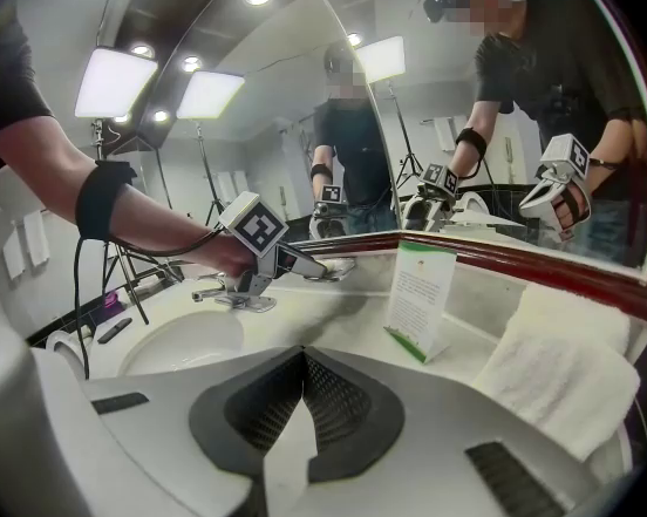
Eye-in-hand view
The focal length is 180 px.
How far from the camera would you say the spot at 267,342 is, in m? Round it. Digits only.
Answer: 0.31
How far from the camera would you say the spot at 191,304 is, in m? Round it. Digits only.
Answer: 0.55
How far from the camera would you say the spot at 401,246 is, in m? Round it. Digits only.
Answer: 0.25
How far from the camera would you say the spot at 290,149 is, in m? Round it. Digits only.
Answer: 1.84
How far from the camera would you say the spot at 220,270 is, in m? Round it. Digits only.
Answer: 0.26
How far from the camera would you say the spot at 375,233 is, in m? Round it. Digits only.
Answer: 0.34
